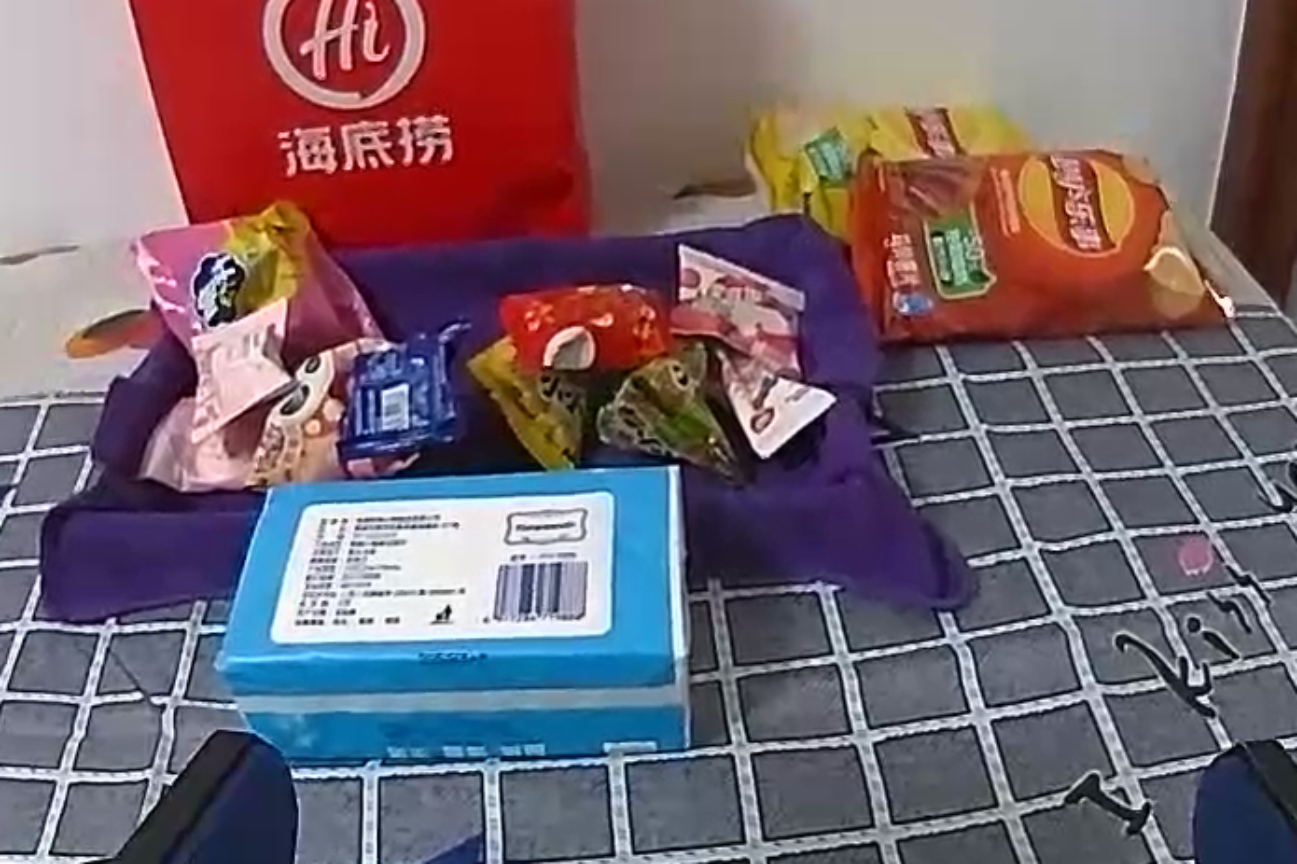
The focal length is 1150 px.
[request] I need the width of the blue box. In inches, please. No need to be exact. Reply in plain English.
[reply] Edge to edge, the blue box spans 4 in.
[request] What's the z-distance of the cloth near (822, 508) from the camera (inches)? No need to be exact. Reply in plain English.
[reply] The camera's distance to the cloth near (822, 508) comes out to 17 in.
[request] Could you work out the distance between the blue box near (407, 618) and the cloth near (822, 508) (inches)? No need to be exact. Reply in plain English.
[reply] The straight-line distance between the blue box near (407, 618) and the cloth near (822, 508) is 6 in.
